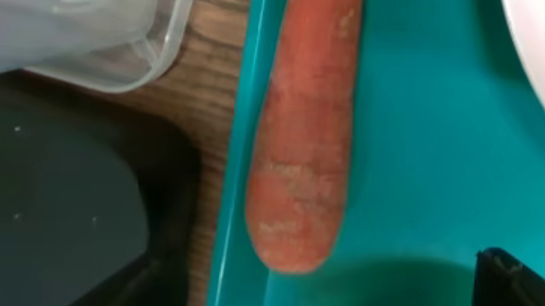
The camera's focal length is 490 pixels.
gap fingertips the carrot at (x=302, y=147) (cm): 4.1
